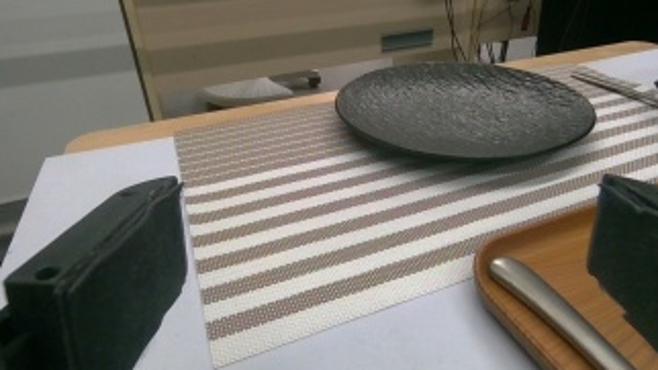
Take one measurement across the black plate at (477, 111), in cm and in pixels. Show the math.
Actual span: about 19.7 cm
Opposite edges: (338, 112), (593, 112)
Apparent span = 593 - 338 = 255 px
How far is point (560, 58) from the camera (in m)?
0.584
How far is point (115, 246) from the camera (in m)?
0.068
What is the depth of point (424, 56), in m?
1.630
